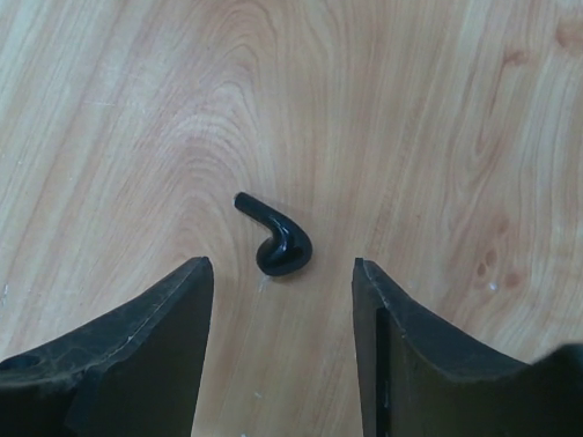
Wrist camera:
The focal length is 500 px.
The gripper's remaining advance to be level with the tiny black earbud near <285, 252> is 0.013 meters.
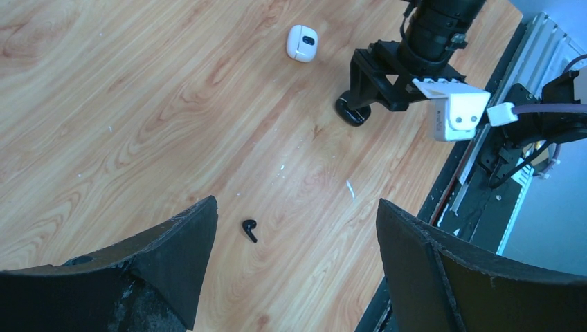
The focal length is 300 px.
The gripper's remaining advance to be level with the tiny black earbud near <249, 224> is 0.105 meters.
